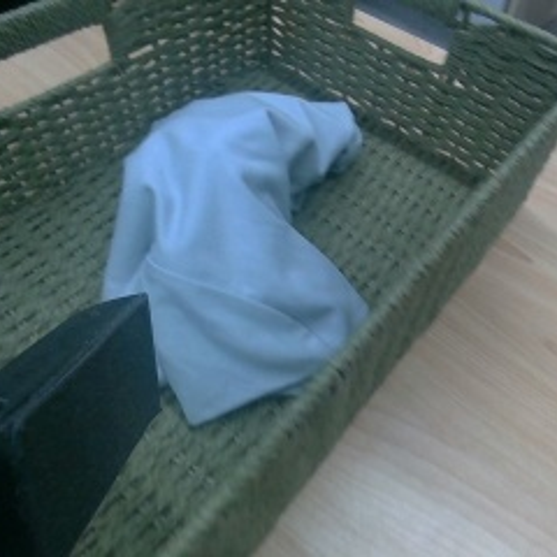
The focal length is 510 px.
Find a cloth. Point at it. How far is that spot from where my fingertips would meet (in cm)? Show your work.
Where the fingertips would meet: at (384, 307), depth ≈ 11.2 cm
Cloth: at (226, 254), depth ≈ 24.3 cm
Forward = object depth − fingertip depth = 24.3 − 11.2 = 13.1 cm
Right of the fingertips ≈ -6.6 cm
Down from the fingertips ≈ -1.8 cm
Total distance = √(forward² + right² + down²) = √(13.1² + (-6.6)² + (-1.8)²) = 14.8 cm
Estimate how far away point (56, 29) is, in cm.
27.6
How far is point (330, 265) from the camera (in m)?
0.280
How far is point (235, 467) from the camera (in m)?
0.249
